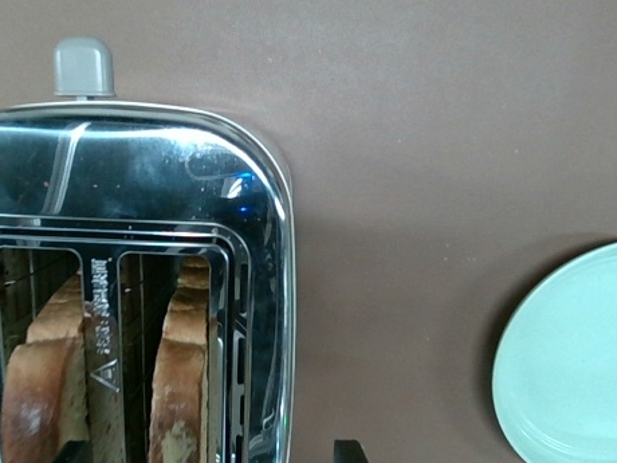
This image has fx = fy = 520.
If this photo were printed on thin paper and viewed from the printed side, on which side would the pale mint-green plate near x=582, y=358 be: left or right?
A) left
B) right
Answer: B
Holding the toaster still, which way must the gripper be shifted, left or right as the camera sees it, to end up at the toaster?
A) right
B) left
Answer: B
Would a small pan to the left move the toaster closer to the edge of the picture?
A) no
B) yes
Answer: A
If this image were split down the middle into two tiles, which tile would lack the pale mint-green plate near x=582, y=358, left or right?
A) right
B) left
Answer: B
